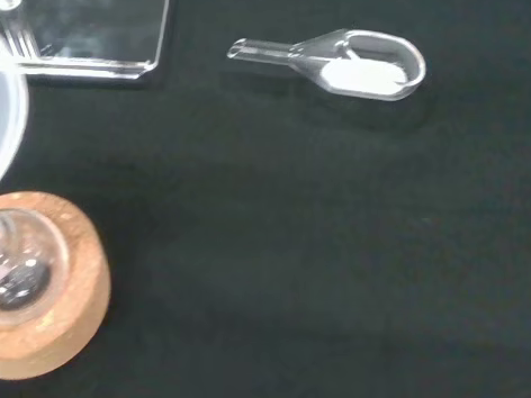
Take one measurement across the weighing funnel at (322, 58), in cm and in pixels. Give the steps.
Actual span ≈ 10.8 cm
Edge pixels: (231, 46), (425, 72)
Span in the image = √((425 − 231)² + (72 − 46)²) = 196 px
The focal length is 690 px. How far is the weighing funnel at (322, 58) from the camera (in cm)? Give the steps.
Distance from the camera = focal length × actual span ÷ span in the image = 690 × 10.8 ÷ 196 = 38.0 cm
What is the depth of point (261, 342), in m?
0.313
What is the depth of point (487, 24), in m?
0.407
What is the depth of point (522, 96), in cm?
37.6
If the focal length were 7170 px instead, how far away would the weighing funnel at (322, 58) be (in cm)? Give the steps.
Distance from the camera = focal length × actual span ÷ span in the image = 7170 × 10.8 ÷ 196 = 395.1 cm
